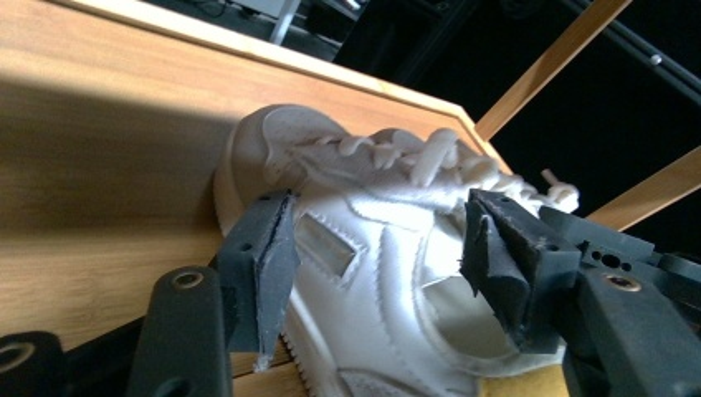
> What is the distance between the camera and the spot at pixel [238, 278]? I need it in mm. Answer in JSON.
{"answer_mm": 69}
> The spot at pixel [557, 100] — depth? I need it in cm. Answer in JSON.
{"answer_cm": 108.9}
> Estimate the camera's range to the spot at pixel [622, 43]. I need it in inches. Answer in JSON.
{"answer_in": 37.5}
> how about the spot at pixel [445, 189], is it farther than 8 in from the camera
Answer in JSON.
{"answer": false}
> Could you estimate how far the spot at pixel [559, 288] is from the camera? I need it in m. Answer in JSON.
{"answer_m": 0.068}
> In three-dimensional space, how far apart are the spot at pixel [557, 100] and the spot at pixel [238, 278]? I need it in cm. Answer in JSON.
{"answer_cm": 125.3}
